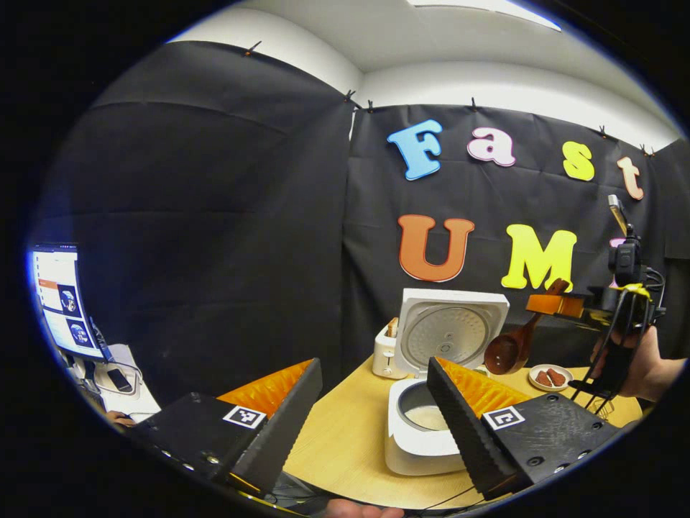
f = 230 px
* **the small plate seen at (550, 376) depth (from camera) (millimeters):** 438
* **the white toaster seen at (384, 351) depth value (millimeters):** 615
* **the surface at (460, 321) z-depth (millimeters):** 390
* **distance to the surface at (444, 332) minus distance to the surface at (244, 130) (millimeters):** -163
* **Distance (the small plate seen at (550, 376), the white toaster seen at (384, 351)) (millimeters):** 610
